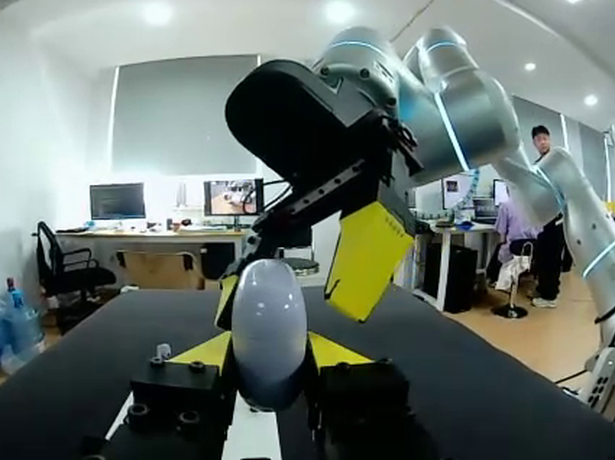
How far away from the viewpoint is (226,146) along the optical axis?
2691 millimetres

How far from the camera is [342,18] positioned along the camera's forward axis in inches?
84.72

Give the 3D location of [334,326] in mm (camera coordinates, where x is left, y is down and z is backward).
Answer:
(-49, 164, -502)

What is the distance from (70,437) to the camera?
0.169 metres

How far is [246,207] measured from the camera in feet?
8.299

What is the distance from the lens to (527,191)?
1.727 ft

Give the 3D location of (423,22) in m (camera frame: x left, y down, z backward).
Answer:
(-1.087, -1.791, -2.092)

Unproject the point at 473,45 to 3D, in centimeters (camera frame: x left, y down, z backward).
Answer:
(-174.8, -180.3, -232.3)

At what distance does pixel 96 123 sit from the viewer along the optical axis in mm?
2464

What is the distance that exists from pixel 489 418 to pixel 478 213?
2825mm

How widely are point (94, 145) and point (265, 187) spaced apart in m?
1.861

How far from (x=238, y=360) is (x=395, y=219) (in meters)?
0.076

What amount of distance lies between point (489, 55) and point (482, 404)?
11.437 feet

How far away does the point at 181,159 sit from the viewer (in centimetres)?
263.4

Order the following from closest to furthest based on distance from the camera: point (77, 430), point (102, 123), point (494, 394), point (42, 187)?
point (77, 430) → point (494, 394) → point (42, 187) → point (102, 123)

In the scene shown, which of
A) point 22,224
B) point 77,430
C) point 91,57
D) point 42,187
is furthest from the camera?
point 91,57

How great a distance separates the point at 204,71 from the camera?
2614 mm

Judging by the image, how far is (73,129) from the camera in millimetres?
2188

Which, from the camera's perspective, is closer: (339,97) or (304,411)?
(339,97)

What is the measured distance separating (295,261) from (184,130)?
5.605 feet

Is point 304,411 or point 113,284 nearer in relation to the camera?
point 304,411

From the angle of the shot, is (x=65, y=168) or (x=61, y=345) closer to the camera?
(x=61, y=345)

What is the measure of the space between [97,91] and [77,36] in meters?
0.824
